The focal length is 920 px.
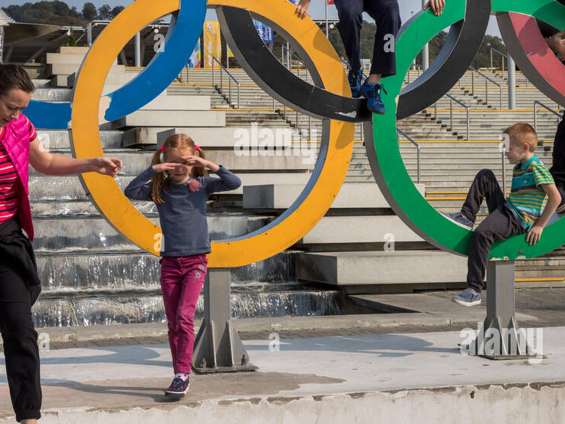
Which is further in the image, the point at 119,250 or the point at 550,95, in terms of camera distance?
the point at 119,250

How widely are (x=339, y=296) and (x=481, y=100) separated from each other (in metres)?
19.3

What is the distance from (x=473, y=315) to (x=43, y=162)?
6.99m

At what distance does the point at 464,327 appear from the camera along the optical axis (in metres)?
10.1

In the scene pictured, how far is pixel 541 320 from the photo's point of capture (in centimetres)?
1069

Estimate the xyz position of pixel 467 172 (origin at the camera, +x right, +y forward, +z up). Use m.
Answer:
(3.99, 19.92, 0.86)

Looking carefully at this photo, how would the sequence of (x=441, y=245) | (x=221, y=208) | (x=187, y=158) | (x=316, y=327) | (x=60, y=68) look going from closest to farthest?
(x=187, y=158), (x=441, y=245), (x=316, y=327), (x=221, y=208), (x=60, y=68)

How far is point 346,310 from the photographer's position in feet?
40.0

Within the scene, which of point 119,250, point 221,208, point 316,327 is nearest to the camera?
point 316,327

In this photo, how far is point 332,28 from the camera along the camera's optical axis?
41.8 metres

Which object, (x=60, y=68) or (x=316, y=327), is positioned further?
(x=60, y=68)

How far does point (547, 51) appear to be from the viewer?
659 centimetres

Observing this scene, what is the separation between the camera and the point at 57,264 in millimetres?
11641

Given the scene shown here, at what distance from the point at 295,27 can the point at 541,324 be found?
545cm

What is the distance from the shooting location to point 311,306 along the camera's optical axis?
39.4ft

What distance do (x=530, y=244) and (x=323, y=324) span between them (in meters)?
3.76

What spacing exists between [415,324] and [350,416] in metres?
5.21

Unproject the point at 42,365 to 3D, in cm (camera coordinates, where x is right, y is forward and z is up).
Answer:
(-158, 610, -101)

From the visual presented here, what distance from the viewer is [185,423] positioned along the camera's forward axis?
486 cm

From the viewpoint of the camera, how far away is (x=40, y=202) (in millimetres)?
14684

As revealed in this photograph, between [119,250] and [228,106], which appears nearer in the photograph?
[119,250]

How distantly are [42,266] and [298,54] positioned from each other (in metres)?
6.16

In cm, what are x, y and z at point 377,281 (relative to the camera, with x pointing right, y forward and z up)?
(125, 1221, -91)
